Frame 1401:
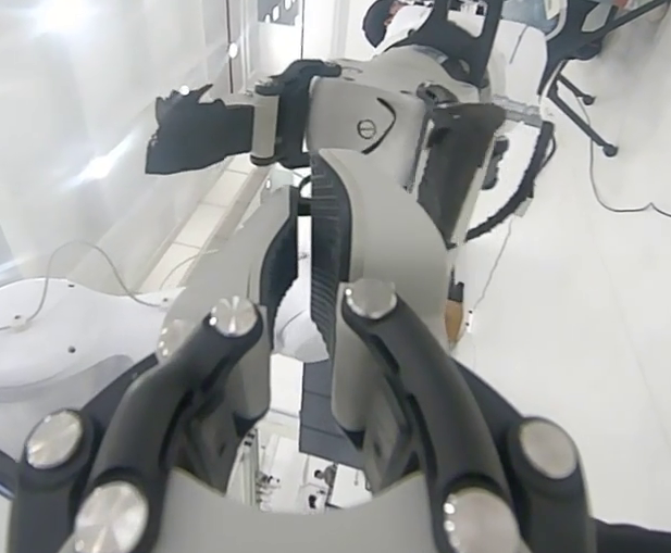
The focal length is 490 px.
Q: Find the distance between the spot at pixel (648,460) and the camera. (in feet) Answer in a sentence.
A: From the lens, the spot at pixel (648,460) is about 5.8 ft away.
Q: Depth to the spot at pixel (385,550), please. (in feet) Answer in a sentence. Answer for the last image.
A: The estimated depth of the spot at pixel (385,550) from the camera is 0.2 ft.
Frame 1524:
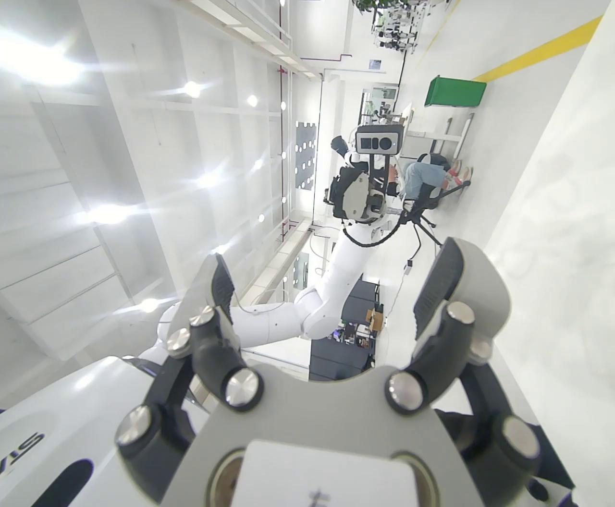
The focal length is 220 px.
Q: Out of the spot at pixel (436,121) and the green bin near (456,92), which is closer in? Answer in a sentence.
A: In the comparison between the spot at pixel (436,121) and the green bin near (456,92), the closer to the camera is the green bin near (456,92).
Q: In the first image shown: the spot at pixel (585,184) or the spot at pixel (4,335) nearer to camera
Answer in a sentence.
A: Measured from the camera, the closer of the spot at pixel (585,184) and the spot at pixel (4,335) is the spot at pixel (4,335).
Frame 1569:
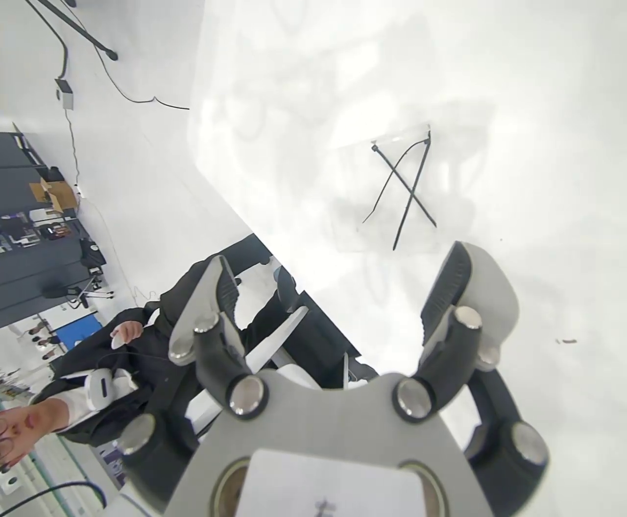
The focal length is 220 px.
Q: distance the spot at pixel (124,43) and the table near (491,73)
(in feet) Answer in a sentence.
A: The straight-line distance between the spot at pixel (124,43) and the table near (491,73) is 7.3 ft.
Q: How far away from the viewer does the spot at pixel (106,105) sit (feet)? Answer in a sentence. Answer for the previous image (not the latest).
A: The z-distance from the camera to the spot at pixel (106,105) is 12.4 ft.
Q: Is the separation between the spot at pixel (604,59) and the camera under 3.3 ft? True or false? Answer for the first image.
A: False
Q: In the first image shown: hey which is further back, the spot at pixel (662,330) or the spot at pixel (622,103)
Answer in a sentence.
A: Between the spot at pixel (662,330) and the spot at pixel (622,103), the more distant from the lens is the spot at pixel (622,103).
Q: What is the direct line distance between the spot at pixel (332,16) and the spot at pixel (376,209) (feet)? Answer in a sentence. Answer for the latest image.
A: The direct distance between the spot at pixel (332,16) and the spot at pixel (376,209) works out to 0.5 ft.
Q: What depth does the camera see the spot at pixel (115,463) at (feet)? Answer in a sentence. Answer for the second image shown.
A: The estimated depth of the spot at pixel (115,463) from the camera is 0.7 ft.
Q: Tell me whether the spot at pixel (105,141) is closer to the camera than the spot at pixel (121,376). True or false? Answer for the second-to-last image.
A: False
